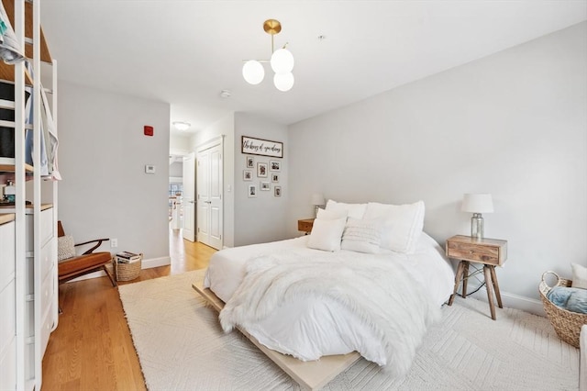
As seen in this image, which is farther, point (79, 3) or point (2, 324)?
point (79, 3)

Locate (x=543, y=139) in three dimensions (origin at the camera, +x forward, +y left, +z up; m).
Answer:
(2.26, -2.24, 0.50)

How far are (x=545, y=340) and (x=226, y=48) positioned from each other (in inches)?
141

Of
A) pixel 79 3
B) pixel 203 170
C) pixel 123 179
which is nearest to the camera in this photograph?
pixel 79 3

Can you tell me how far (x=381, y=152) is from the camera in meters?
3.48

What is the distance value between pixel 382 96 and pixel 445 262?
224 centimetres

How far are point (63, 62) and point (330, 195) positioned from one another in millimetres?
3681

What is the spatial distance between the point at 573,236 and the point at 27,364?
12.8ft

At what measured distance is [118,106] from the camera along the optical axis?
11.4 ft

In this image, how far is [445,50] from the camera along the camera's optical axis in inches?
96.7

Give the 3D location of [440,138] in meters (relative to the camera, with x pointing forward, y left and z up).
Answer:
(2.90, -1.69, 0.66)

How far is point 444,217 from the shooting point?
2877mm

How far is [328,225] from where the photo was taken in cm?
263

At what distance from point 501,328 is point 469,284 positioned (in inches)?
26.4

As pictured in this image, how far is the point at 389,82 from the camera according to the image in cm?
313

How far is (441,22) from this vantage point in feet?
6.75

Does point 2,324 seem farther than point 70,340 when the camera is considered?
No

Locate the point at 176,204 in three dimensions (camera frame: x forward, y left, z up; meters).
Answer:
(8.51, 3.94, -0.29)

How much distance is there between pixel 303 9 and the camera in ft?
6.25

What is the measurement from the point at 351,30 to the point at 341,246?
1954mm

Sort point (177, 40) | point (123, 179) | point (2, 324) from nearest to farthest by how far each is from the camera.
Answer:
point (2, 324), point (177, 40), point (123, 179)

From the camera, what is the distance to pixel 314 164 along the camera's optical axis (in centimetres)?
450

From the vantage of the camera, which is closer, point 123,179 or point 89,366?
point 89,366
